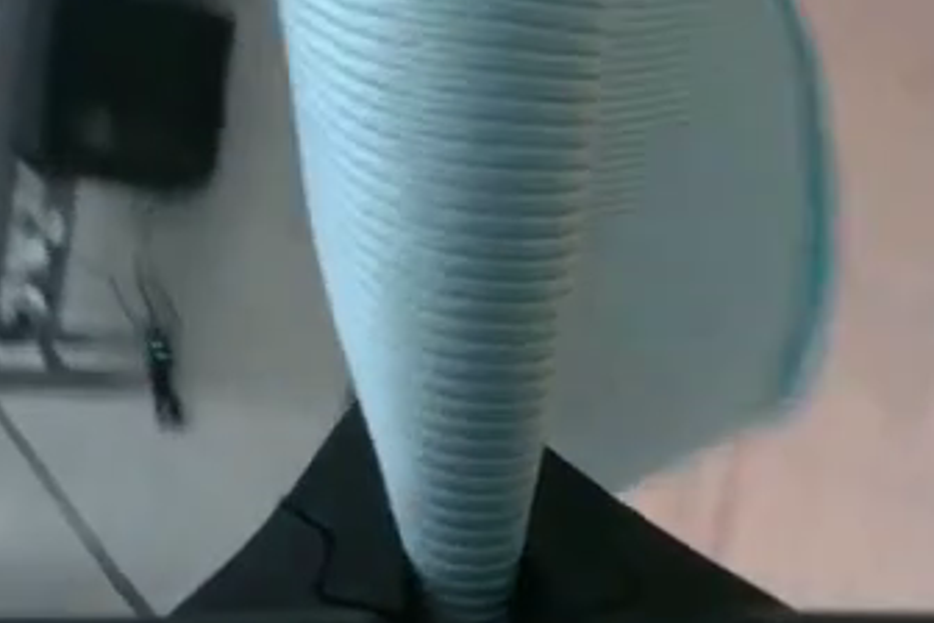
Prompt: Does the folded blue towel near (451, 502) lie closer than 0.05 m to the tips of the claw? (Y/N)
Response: Y

